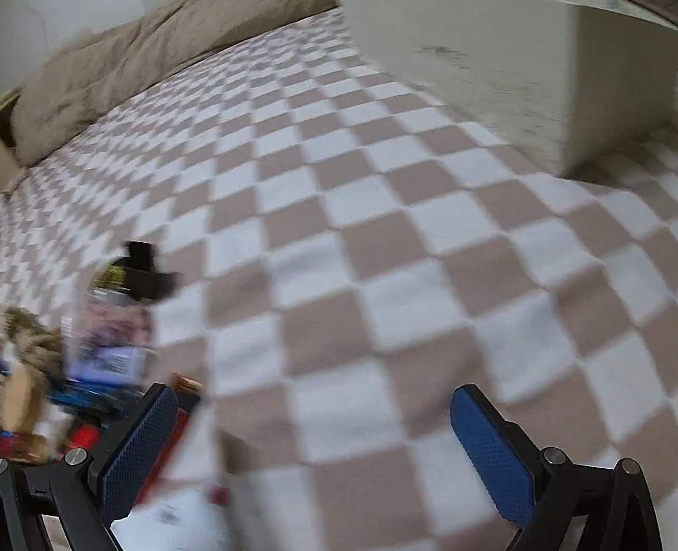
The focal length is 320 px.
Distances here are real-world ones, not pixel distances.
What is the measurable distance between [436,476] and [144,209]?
0.299 metres

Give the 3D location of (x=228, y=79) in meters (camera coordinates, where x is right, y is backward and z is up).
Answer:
(-0.168, -0.423, 0.313)

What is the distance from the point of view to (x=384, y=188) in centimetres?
18.9

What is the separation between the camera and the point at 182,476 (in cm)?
11.3

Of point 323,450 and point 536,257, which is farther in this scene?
point 536,257

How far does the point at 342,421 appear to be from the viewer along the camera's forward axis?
0.115 m

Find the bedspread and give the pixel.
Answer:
[417,269]

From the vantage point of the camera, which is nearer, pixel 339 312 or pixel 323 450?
pixel 323 450

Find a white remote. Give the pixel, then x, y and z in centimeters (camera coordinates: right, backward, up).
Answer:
[187, 537], at (-6.1, -9.0, -10.8)

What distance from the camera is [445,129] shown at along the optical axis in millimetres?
218

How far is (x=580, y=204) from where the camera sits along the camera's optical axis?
0.486ft

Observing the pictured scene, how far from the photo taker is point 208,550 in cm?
8.6

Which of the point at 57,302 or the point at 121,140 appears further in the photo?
the point at 121,140

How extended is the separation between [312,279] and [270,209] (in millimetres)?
68

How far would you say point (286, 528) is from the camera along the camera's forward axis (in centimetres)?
9.2

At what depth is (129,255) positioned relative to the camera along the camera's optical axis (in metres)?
0.167

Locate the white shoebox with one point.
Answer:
(512, 70)

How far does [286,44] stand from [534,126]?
499mm

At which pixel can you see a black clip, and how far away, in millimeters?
[145,274], 168 millimeters

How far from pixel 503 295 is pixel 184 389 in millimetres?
151

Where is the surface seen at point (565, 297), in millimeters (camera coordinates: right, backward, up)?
(103, -120, -8)

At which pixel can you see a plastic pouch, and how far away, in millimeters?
(113, 348), 156 millimeters
